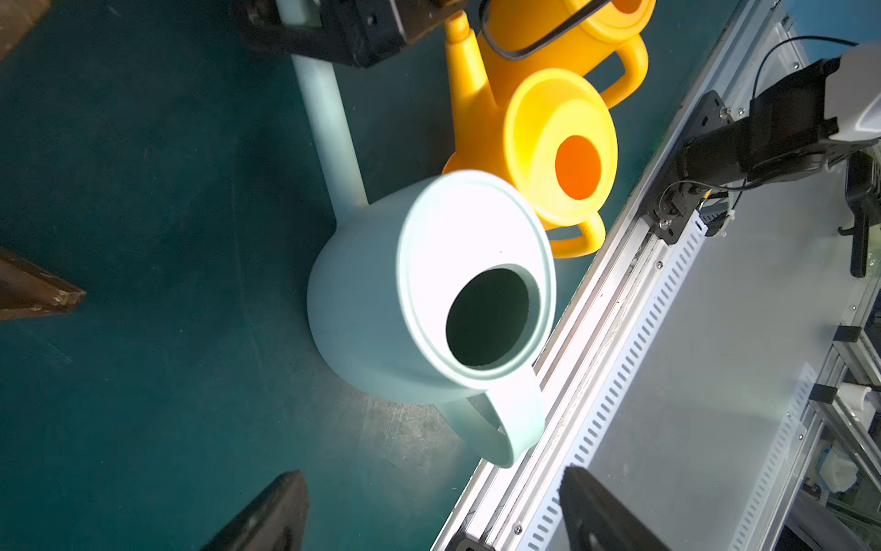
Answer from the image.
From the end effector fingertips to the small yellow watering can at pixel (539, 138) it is 179 millimetres.
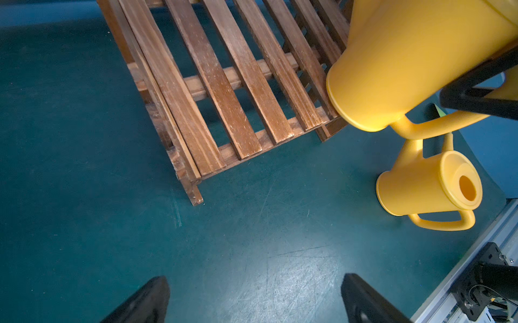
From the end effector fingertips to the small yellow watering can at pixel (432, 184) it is 363 millimetres.
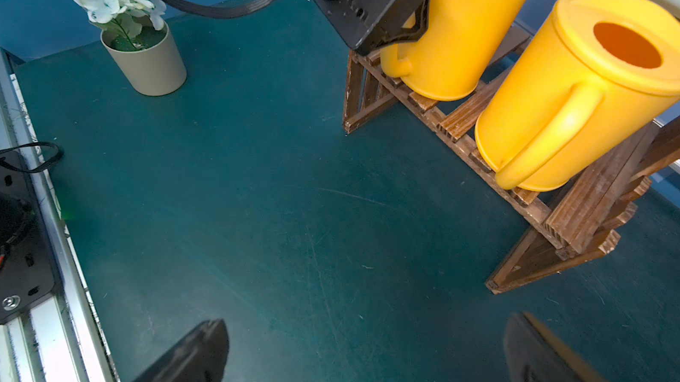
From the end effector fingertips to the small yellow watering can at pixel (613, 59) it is 199 millimetres.
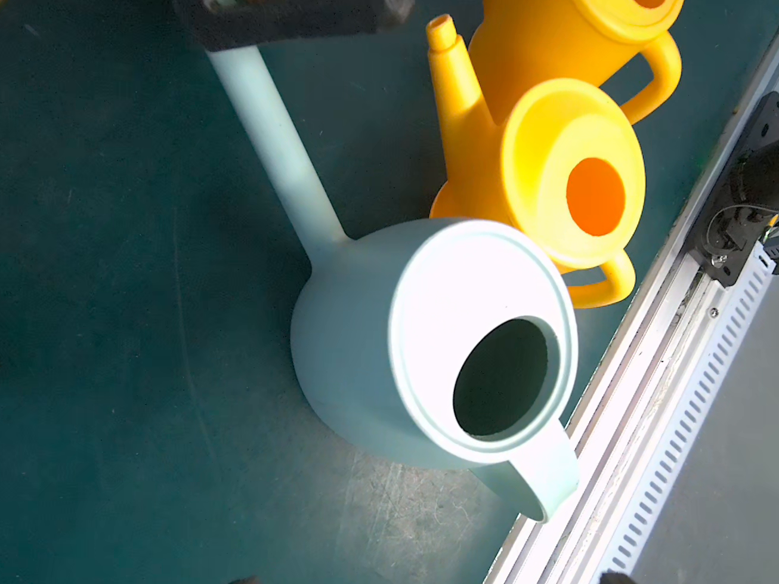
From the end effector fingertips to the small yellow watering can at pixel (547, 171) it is 181 millimetres.
